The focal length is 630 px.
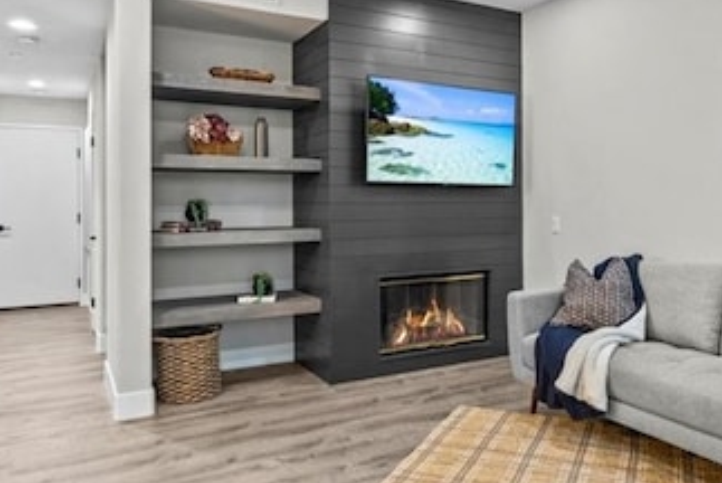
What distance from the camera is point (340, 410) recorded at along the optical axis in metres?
3.85

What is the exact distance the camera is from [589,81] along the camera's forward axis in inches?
167

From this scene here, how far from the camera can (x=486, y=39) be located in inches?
186

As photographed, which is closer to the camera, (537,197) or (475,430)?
(475,430)

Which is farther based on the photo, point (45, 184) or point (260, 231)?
point (45, 184)

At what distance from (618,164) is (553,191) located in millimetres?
668

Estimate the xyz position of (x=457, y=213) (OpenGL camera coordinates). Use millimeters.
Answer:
(758, 221, -4725)

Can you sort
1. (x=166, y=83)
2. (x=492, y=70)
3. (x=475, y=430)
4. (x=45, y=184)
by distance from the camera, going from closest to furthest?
(x=475, y=430)
(x=166, y=83)
(x=492, y=70)
(x=45, y=184)

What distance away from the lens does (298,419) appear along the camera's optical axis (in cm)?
374

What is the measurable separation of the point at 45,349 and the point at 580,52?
5.01 m

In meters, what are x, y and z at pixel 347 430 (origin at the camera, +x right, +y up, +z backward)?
(-0.05, -1.02, -3.51)

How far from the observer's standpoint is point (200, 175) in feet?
15.4

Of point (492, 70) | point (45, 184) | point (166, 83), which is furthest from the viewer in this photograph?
point (45, 184)

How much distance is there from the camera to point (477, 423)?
136 inches

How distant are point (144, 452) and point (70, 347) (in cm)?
280

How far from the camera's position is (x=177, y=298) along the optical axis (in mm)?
4675

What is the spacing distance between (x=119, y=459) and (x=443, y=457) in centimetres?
159

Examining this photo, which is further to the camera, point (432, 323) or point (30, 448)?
point (432, 323)

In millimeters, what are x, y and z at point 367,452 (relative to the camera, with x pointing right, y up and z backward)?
(56, -1045, -3194)

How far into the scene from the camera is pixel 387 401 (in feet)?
13.0

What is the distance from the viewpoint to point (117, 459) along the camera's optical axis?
10.9 ft

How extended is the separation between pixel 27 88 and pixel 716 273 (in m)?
7.07

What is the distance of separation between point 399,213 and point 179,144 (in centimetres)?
164
